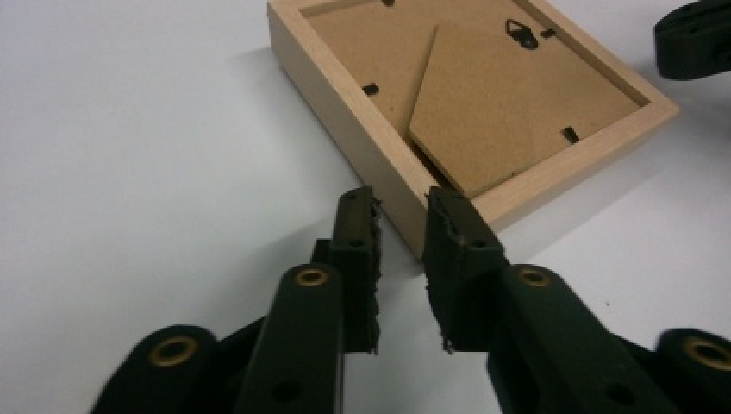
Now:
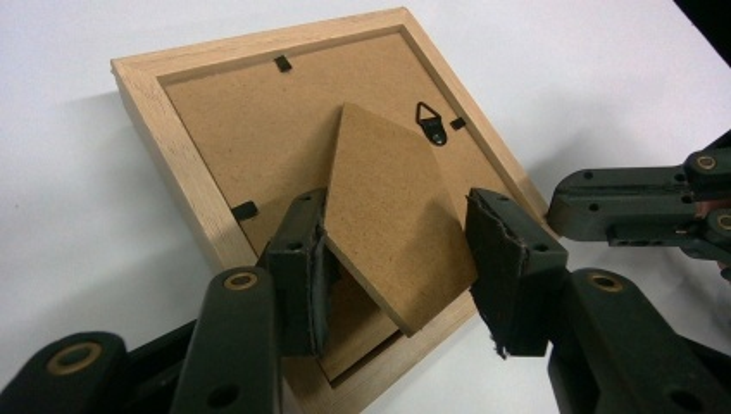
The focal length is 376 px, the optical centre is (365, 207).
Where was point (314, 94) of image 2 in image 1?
[415, 18]
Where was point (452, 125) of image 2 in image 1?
[542, 34]
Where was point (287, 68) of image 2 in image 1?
[390, 3]
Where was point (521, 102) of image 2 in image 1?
[613, 36]
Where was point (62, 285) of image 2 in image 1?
[237, 168]
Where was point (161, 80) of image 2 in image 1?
[301, 12]
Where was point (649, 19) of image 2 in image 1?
out of view
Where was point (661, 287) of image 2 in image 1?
out of view
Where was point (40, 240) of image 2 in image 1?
[221, 140]
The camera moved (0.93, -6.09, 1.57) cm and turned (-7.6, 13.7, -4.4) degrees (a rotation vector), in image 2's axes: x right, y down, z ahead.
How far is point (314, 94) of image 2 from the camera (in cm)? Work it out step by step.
In image 1: (415, 18)
Lens distortion: small
Corrected for the turn = (415, 18) rotated by (7.6, -13.7, 4.4) degrees = (342, -46)
Parallax in y = -46 − 94 = -140 px
Pixels from centre = -46 − 207 = -253 px
Depth = (focal length × move down − pixels from centre × move ahead) / parallax = (376 × (-6.09) − (-253) × 1.57) / (-140) = (-2289.84 − (-397.21)) / (-140) = -1892.63 / (-140) = 13.5 cm
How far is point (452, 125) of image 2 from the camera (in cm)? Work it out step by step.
In image 1: (542, 34)
Lens distortion: small
Corrected for the turn = (542, 34) rotated by (7.6, -13.7, 4.4) degrees = (463, -2)
Parallax in y = -2 − 125 = -127 px
Pixels from centre = -2 − 207 = -209 px
Depth = (focal length × move down − pixels from centre × move ahead) / parallax = (376 × (-6.09) − (-209) × 1.57) / (-127) = (-2289.84 − (-328.13)) / (-127) = -1961.71 / (-127) = 15.4 cm
